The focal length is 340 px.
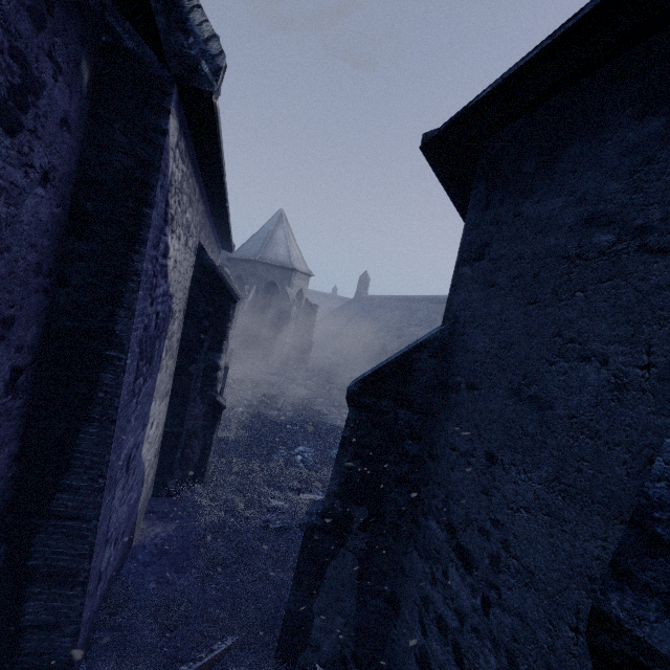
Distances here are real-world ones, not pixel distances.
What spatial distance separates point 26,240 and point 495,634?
494 centimetres

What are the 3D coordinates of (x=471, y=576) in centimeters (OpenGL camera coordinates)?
(125, -222, -308)

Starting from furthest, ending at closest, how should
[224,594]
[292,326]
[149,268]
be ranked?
[292,326] > [224,594] > [149,268]

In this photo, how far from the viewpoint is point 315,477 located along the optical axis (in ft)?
31.6

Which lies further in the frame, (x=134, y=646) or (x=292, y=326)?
(x=292, y=326)

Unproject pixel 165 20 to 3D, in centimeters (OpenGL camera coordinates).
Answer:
(-165, 306, -326)

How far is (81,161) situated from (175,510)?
7.02 m

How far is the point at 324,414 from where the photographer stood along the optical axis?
15.9 m

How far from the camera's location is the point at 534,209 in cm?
315

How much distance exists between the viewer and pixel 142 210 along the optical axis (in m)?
3.42

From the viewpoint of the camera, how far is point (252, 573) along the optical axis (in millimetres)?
5793

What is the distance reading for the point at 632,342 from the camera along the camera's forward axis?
2.19 m

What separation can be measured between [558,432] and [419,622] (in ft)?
8.89

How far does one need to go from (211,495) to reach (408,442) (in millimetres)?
5632

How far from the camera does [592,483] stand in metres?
2.27

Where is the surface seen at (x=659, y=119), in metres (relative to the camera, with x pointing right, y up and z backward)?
(2.21, 1.47, -2.29)

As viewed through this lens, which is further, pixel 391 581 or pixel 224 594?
pixel 224 594

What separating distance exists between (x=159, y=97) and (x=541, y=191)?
12.5 feet

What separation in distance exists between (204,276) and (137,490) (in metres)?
4.33

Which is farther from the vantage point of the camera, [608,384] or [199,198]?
[199,198]

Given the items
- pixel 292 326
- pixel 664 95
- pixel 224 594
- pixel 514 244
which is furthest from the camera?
pixel 292 326

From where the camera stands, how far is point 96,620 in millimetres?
4453

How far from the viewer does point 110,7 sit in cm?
313
